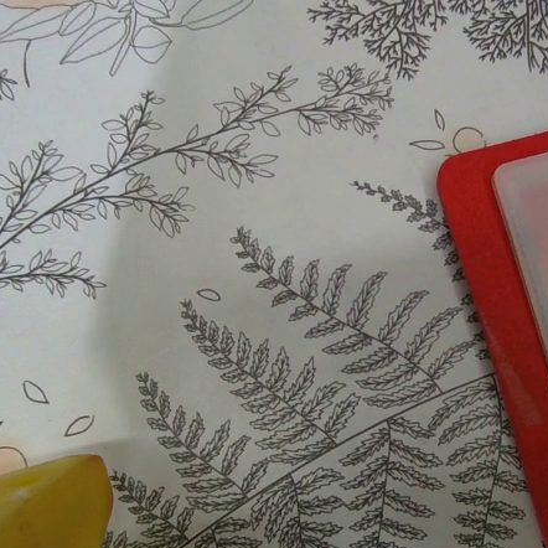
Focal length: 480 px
**Question:** How far does the hand need to go straight ahead to be even with the floral printed table cover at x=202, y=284 (cm)? No need to be exact. Reply in plain English.
**Answer:** Approximately 3 centimeters.

**Question:** How much do the fingers need to go left or right to get in line with the floral printed table cover (cm)? No need to be exact. Reply in plain English.
**Answer:** From here, 3 centimeters left.

**Question:** Find the gripper-frame vertical offset from the pointing axis to the floral printed table cover. Report lengths in cm. No need to be exact. Reply in plain English.
**Answer:** 3 centimeters up relative to the gripper axis.

